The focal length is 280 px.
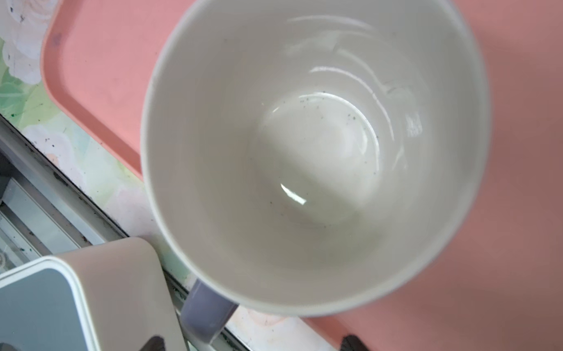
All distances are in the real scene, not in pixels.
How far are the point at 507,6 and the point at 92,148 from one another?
24.6 cm

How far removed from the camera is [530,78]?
13.9cm

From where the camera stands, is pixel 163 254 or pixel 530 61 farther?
pixel 163 254

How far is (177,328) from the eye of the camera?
161 millimetres

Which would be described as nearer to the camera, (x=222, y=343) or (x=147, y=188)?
(x=147, y=188)

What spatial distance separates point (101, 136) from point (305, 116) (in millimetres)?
135

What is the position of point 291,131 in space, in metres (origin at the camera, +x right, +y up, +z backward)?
(0.004, 0.021, -0.145)

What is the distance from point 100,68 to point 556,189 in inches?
10.27

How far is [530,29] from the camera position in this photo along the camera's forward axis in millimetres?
140

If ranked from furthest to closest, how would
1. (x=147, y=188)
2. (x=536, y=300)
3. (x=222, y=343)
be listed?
(x=222, y=343) → (x=536, y=300) → (x=147, y=188)

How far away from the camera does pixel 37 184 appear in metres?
0.20

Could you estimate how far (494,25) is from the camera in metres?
0.14

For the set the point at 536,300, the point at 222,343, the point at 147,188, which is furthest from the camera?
the point at 222,343

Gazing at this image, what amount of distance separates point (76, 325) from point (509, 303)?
0.20 meters

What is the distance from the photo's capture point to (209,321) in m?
0.08

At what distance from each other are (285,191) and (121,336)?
105 millimetres

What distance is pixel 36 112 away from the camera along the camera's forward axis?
19.7 cm

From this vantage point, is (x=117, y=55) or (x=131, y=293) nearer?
(x=131, y=293)

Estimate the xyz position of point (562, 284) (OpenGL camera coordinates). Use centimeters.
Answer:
(12.2, -4.5, -13.2)

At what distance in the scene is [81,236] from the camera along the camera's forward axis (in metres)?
0.19

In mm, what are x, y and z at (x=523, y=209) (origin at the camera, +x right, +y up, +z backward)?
(108, -15, -137)

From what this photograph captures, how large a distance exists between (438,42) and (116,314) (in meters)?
0.16

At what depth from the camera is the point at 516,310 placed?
5.31 inches
